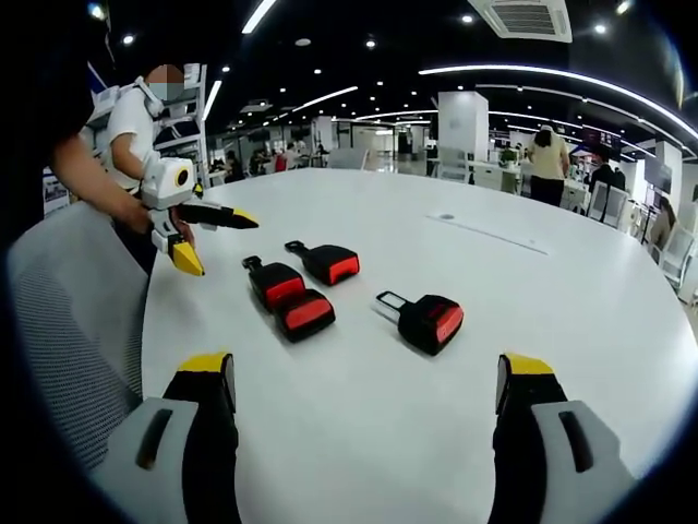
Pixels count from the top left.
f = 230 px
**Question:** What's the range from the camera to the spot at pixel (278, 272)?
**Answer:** 26.3 cm.

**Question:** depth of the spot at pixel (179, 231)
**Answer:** 23.7 cm.

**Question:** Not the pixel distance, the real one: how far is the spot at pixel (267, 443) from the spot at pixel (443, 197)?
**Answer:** 85.1 cm.

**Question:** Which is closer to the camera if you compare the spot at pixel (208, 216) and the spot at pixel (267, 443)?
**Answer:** The spot at pixel (267, 443).

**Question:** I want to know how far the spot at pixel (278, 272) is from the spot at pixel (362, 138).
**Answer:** 689.8 cm.

